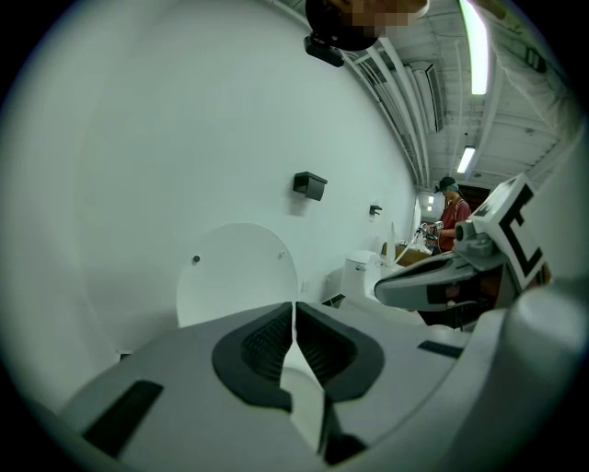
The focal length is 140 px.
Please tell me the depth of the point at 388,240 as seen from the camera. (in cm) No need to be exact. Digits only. 159
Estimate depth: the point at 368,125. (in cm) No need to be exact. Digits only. 116
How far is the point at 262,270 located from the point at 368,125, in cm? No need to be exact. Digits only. 176
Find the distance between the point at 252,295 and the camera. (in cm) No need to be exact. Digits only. 38
